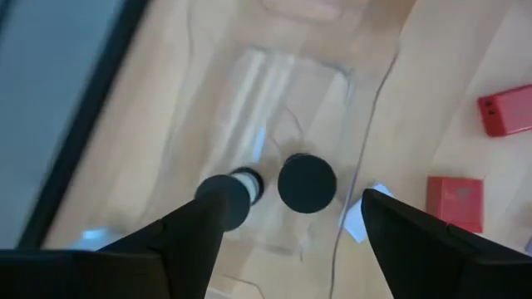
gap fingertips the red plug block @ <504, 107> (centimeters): 28.5
